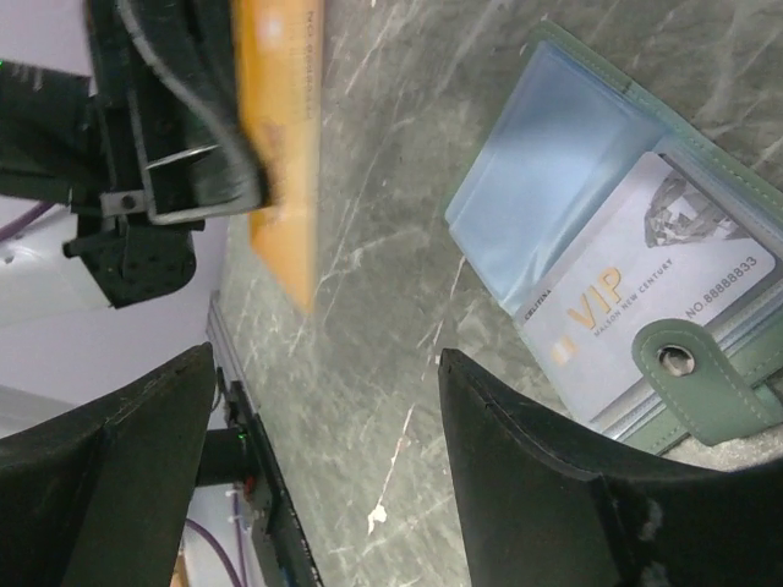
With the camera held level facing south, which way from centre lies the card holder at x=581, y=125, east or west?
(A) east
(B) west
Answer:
(B) west
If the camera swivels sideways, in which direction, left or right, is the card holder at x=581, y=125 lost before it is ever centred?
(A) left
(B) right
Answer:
(A) left
